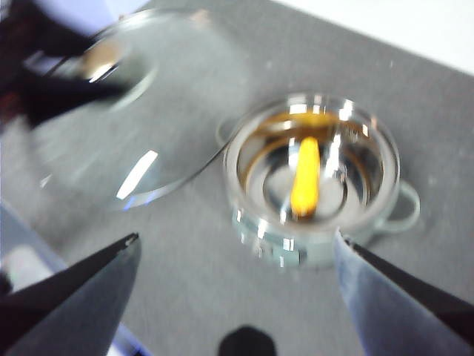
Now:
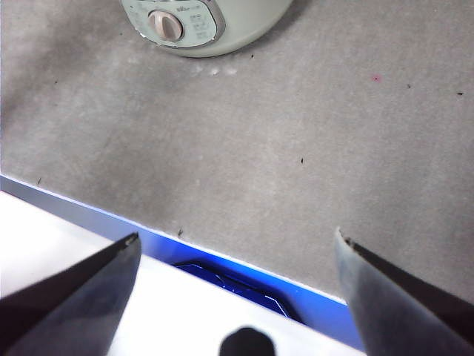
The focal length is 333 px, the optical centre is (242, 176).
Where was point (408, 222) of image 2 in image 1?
out of view
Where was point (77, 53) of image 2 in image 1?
[174, 200]
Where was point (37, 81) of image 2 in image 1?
[134, 212]
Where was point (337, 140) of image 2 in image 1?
out of view
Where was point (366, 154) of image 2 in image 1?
out of view
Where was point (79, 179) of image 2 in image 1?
[142, 326]
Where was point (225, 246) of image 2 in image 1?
out of view
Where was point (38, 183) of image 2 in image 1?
hidden
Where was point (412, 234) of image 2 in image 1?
out of view
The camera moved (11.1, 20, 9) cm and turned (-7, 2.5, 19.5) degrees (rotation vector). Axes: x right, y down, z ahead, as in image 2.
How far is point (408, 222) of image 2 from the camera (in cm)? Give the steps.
Same point in image 1: out of view, so can't triangulate
Depth by eye ≈ 33.4 cm
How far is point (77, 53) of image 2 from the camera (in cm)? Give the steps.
Same point in image 1: (174, 200)
Lens distortion: small
Corrected for the turn = (174, 200) rotated by (7, -2.5, -19.5) degrees = (165, 184)
Disparity in y = 184 − 53 = 131 px
Pixels from centre = 184 − 176 = 8 px
Depth = (focal length × move down − pixels from centre × move ahead) ÷ disparity = (333 × 20 − 8 × 9) ÷ 131 = (6660 − 72) ÷ 131 = 6588 ÷ 131 = 50.3 cm
